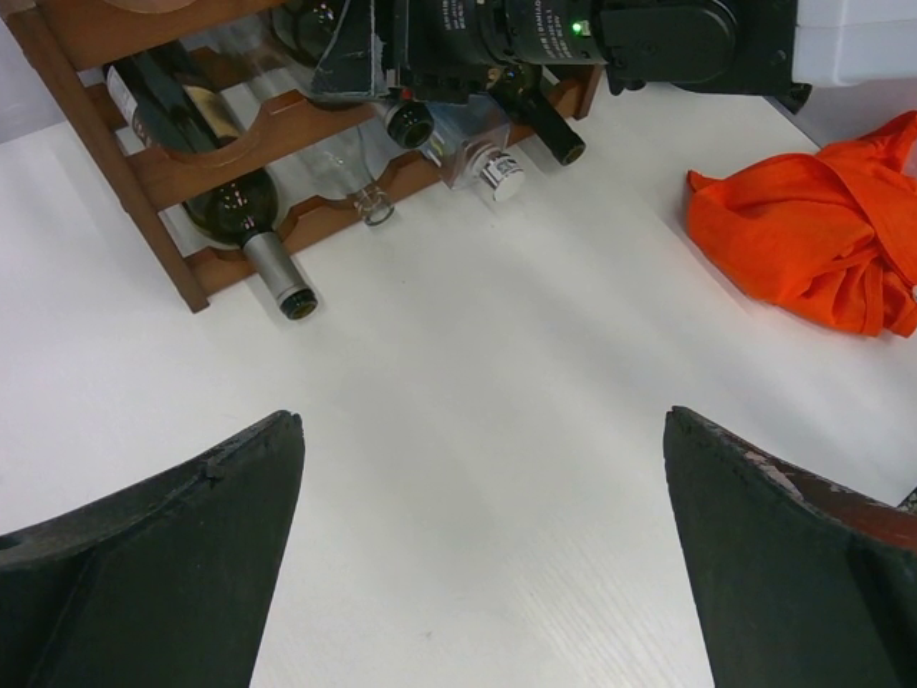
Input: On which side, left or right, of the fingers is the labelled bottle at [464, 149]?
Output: left
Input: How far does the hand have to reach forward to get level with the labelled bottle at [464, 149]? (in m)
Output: 0.361
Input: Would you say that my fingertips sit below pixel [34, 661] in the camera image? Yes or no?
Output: No
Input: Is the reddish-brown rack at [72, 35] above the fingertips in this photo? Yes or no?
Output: Yes
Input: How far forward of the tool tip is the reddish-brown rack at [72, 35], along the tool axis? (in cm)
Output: 22.7
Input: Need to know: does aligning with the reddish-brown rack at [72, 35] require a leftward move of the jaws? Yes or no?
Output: Yes
